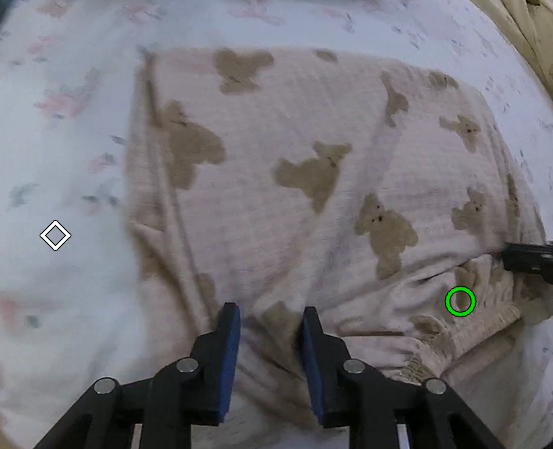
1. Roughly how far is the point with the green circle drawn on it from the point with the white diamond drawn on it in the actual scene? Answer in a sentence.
They're about 25.1 centimeters apart.
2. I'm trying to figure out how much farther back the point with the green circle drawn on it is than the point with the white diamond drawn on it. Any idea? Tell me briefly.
Estimated 3.6 centimeters.
